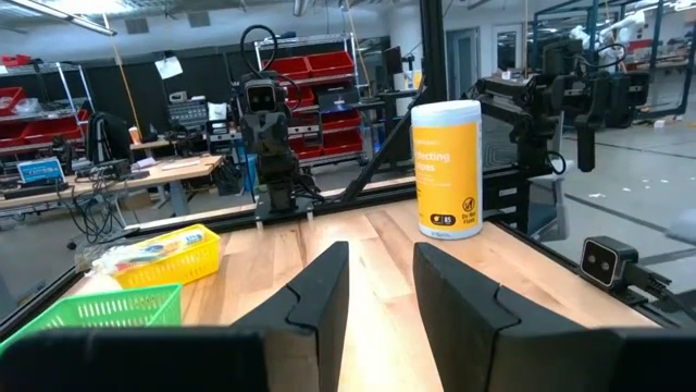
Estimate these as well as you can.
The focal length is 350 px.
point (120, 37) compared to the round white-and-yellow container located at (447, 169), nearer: the round white-and-yellow container located at (447, 169)
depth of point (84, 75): 4.1m
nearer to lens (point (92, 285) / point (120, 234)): point (92, 285)
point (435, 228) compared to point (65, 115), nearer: point (435, 228)
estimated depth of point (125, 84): 4.1m
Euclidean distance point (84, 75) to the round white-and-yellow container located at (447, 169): 5.0m
